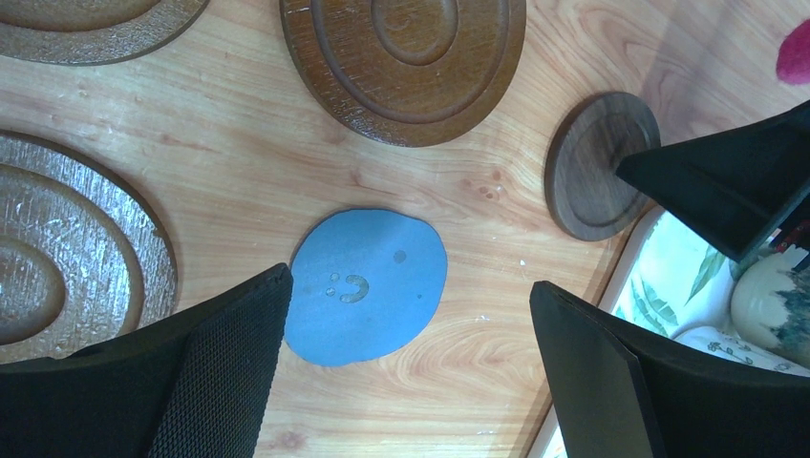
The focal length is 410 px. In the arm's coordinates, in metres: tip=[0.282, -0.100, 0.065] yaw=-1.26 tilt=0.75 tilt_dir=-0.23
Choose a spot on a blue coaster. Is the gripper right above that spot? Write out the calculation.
Blue coaster: pixel (370, 262)
Spot straight below the gripper: (362, 245)
Error right in the picture ≈ 0.003 m
Error up in the picture ≈ -0.009 m
Picture right, in the arm's axes = (cos(yaw), sin(yaw)) = (cos(-1.26), sin(-1.26)) = (0.306, -0.952)
Picture up, in the arm's axes = (-sin(yaw), cos(yaw)) = (0.952, 0.306)
Move = error right · picture right + error up · picture up = 0.003 · (0.306, -0.952) + (-0.009) · (0.952, 0.306) = (-0.008, -0.006) m
New position = tip + move = (0.282, -0.100) + (-0.008, -0.006) = (0.274, -0.106) m
Length of the move = √((-0.008)² + (-0.006)²) = 0.010 m
Lined up (within 0.02 m)? 0.010 < 0.02, so yes
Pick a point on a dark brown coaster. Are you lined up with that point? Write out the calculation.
Dark brown coaster: pixel (406, 62)
Spot straight below the gripper: (362, 245)
Error right in the picture ≈ 0.018 m
Error up in the picture ≈ 0.082 m
Picture right, in the arm's axes = (cos(yaw), sin(yaw)) = (cos(-1.26), sin(-1.26)) = (0.306, -0.952)
Picture up, in the arm's axes = (-sin(yaw), cos(yaw)) = (0.952, 0.306)
Move = error right · picture right + error up · picture up = 0.018 · (0.306, -0.952) + 0.082 · (0.952, 0.306) = (0.084, 0.008) m
New position = tip + move = (0.282, -0.100) + (0.084, 0.008) = (0.366, -0.092) m
Length of the move = √(0.084² + 0.008²) = 0.084 m
Lined up (within 0.02 m)? 0.084 ≥ 0.02, so no
